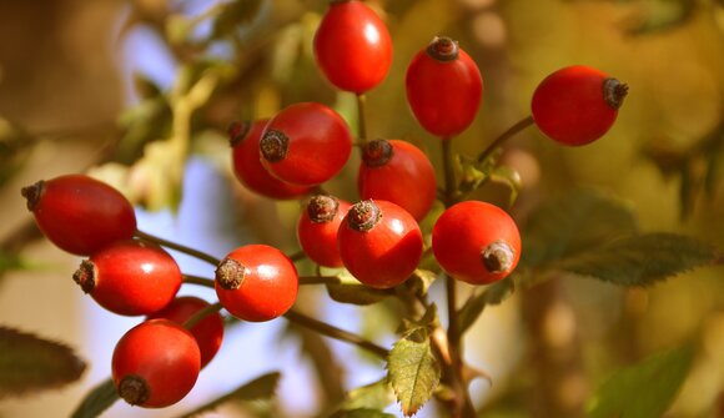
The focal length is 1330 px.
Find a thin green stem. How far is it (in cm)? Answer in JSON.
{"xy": [336, 333], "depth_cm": 22.9}
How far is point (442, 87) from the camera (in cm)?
21.8
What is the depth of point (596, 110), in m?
0.21
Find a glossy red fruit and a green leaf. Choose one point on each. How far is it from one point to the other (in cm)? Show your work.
Glossy red fruit: at (80, 212), depth ≈ 21.6 cm
Green leaf: at (642, 258), depth ≈ 23.8 cm
Gap across the image ≈ 9.6 cm
Depth gap = 23.8 - 21.6 = 2.2 cm
Straight-line distance = √(gap across the image² + depth gap²) = √(9.6² + 2.2²) = 9.8 cm
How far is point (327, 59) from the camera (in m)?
0.23
